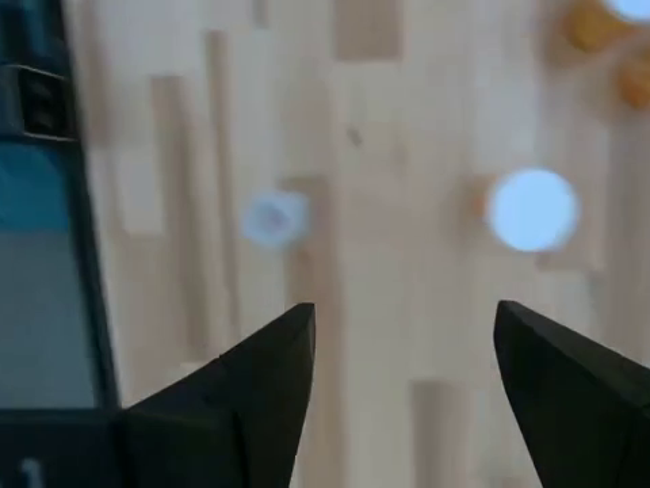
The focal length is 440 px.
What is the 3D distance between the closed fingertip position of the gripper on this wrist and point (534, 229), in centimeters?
15.0

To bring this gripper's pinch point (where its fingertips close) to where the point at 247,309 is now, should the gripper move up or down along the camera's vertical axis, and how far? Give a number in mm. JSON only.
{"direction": "down", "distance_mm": 29}

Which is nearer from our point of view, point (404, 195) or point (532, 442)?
point (532, 442)

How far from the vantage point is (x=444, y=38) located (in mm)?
281

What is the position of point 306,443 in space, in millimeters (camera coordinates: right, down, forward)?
(-13, 154, 340)

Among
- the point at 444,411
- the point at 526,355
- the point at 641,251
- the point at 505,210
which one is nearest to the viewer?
the point at 526,355

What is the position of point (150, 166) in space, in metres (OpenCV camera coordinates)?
(-0.123, -0.056, 0.328)

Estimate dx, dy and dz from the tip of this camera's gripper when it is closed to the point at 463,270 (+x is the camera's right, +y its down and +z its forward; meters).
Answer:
(0.076, -0.001, 0.192)

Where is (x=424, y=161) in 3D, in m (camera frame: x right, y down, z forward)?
(0.068, -0.055, 0.294)

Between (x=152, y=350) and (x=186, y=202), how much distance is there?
0.387 feet

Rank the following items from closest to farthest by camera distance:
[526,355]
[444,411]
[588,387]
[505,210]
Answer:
[588,387]
[526,355]
[505,210]
[444,411]

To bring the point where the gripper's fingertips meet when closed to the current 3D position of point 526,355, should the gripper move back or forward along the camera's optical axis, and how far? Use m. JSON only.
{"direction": "back", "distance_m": 0.022}

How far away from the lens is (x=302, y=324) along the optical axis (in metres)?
0.09

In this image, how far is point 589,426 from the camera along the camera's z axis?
0.06m

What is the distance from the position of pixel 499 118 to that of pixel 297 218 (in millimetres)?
152

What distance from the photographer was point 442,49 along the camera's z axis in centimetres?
28.2

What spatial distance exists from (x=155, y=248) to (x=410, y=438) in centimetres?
23.7

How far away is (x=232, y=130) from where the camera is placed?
314mm

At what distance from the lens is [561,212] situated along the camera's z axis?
0.22m

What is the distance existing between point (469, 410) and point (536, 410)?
0.26m

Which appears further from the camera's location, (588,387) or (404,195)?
(404,195)

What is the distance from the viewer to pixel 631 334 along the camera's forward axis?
11.23 inches

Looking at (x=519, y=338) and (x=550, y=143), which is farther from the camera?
(x=550, y=143)

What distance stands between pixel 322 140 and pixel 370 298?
0.12 m

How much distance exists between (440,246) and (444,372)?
0.303ft

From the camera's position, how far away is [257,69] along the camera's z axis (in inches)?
12.01

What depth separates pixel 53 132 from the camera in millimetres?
307
